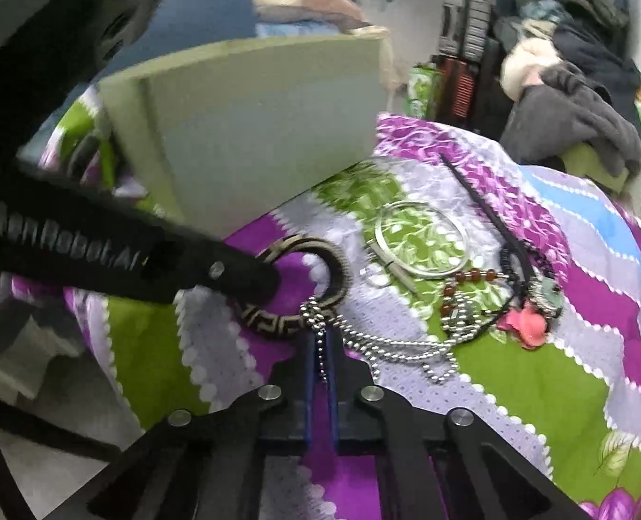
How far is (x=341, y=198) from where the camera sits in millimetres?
204

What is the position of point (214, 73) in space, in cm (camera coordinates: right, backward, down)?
(-4.9, -10.7, -8.7)

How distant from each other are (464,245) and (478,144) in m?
0.13

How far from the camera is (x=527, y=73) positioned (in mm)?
685

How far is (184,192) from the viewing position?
0.444 ft

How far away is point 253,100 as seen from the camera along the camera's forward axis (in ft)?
0.43

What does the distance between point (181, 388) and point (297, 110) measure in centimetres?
16.2

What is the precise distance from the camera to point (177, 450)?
0.05 metres

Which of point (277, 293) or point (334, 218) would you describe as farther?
point (334, 218)

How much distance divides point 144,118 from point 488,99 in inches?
61.18

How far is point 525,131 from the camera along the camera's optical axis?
0.52 meters

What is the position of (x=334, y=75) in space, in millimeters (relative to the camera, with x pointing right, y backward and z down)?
(9, -160, -120)

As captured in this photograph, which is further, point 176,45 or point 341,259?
point 176,45

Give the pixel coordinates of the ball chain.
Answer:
(393, 347)

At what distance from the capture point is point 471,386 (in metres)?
0.12

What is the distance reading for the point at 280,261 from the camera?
5.70 inches

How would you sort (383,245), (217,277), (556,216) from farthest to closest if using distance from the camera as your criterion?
(556,216) → (383,245) → (217,277)

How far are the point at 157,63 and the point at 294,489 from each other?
1.327ft
